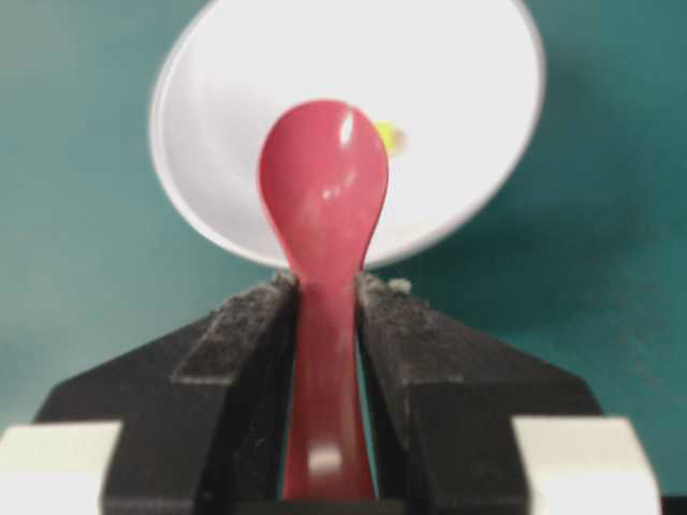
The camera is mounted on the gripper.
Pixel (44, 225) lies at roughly 35.6 cm from the camera.
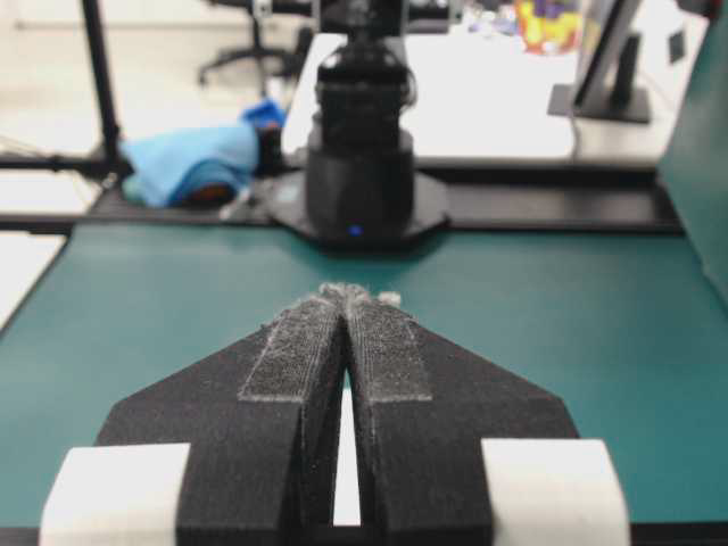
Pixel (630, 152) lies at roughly 101.3 cm from the camera.
